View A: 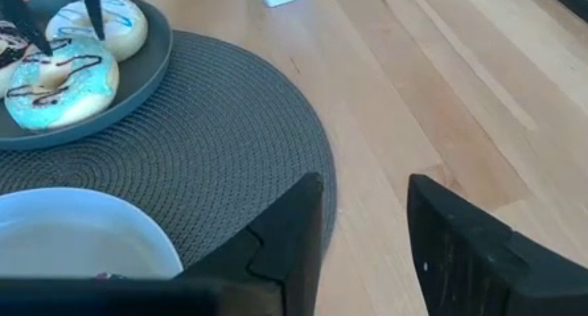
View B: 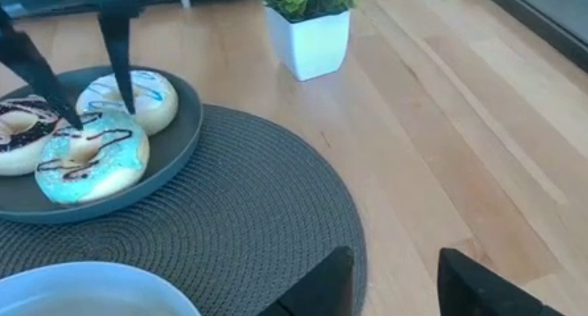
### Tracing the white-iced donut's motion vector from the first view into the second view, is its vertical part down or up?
down

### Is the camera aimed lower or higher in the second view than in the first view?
higher

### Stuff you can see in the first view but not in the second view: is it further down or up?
down

